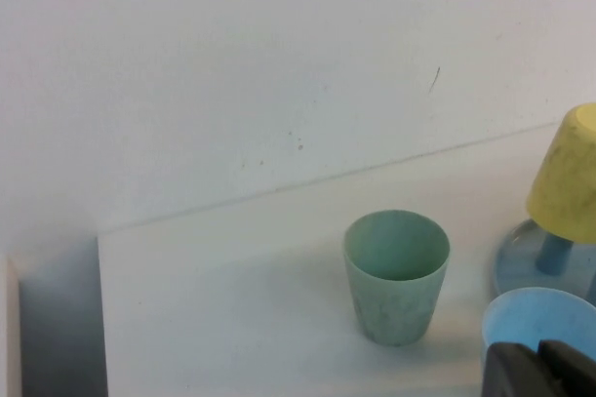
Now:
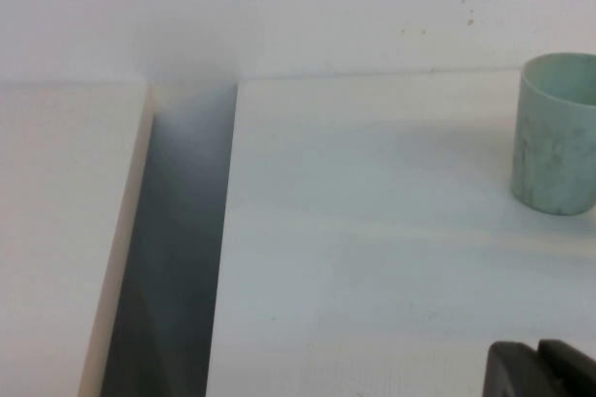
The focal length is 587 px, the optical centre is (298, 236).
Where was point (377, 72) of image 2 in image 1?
[228, 201]
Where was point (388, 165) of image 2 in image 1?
[251, 316]
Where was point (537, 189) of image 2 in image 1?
[377, 332]
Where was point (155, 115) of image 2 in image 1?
[20, 282]
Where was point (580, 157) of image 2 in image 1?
[402, 313]
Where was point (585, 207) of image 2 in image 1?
[418, 337]
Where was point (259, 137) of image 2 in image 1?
[128, 305]
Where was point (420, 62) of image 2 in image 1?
[265, 186]
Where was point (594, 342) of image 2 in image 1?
out of view
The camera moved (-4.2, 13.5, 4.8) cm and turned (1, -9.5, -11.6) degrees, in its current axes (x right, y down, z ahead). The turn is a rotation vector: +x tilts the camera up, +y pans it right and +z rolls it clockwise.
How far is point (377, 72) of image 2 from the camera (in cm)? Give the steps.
In image 1: (228, 201)
Lens distortion: small
Corrected for the turn = (228, 201) rotated by (-1, 9.5, 11.6) degrees = (332, 208)
Disparity in y = 208 − 72 = 136 px
Pixels from centre = 208 − 236 = -28 px
Depth = (focal length × move down − pixels from centre × move ahead) ÷ disparity = (587 × 13.5 − (-28) × 4.8) ÷ 136 = (7924.5 − (-134.4)) ÷ 136 = 8058.9 ÷ 136 = 59.3 cm
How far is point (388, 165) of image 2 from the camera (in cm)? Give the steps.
In image 1: (251, 316)
Lens distortion: small
Corrected for the turn = (251, 316) rotated by (-1, 9.5, 11.6) degrees = (332, 325)
Disparity in y = 325 − 165 = 160 px
Pixels from centre = 325 − 236 = 89 px
Depth = (focal length × move down − pixels from centre × move ahead) ÷ disparity = (587 × 13.5 − 89 × 4.8) ÷ 160 = (7924.5 − 427.2) ÷ 160 = 7497.3 ÷ 160 = 46.9 cm
